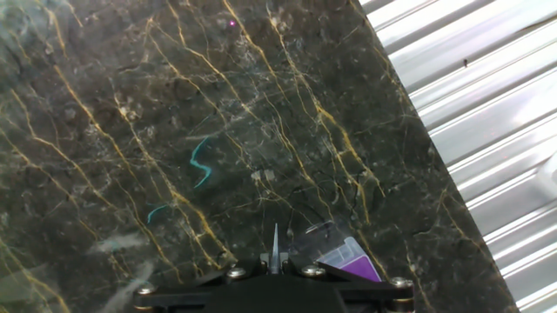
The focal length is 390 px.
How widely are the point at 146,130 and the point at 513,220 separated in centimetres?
34.4

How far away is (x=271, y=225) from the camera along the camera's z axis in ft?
1.166

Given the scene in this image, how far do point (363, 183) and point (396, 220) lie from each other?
0.157ft

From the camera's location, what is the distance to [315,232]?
1.178 ft

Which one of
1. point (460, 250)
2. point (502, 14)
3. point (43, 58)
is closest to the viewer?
point (43, 58)

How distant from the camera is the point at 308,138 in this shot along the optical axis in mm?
346

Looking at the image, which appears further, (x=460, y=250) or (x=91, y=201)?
(x=460, y=250)

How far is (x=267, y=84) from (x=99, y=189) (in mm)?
171

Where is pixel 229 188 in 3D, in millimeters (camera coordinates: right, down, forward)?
(-46, 31, 348)

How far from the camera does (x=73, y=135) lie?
1.091 feet

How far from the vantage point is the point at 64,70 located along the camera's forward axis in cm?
32.4

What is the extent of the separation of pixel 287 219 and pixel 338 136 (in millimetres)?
87

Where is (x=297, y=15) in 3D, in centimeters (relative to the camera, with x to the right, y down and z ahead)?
(1.3, -11.5, 32.9)

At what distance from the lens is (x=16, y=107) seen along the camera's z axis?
0.326 m

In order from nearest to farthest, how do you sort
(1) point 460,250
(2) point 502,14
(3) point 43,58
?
(3) point 43,58, (2) point 502,14, (1) point 460,250

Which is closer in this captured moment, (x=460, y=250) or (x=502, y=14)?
(x=502, y=14)

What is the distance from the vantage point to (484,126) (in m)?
0.356

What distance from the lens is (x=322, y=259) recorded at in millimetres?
361

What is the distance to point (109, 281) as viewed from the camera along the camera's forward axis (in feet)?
1.160

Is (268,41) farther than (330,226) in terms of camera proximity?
No

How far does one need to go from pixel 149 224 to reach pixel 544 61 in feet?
1.247

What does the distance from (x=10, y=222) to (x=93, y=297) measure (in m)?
0.097

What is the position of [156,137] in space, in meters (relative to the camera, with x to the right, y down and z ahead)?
(-0.107, -0.013, 0.337)
